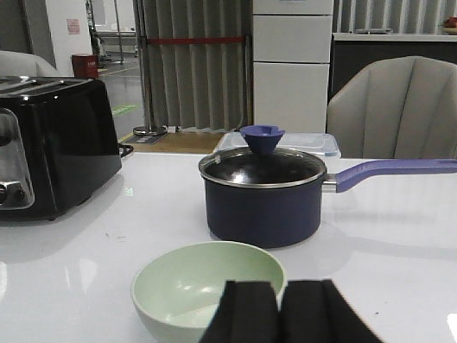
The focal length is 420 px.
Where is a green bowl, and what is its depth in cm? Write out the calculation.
Position in the image: (176, 291)
Endpoints: (143, 321), (266, 251)
Apparent size = √((266 - 143)² + (321 - 251)²) = 142 px
True size ≈ 13.7 cm
Depth = focal length × true size / apparent size = 420 × 13.7 / 142 = 40.5 cm
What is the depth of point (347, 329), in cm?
9.2
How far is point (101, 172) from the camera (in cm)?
72.2
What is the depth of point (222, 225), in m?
0.550
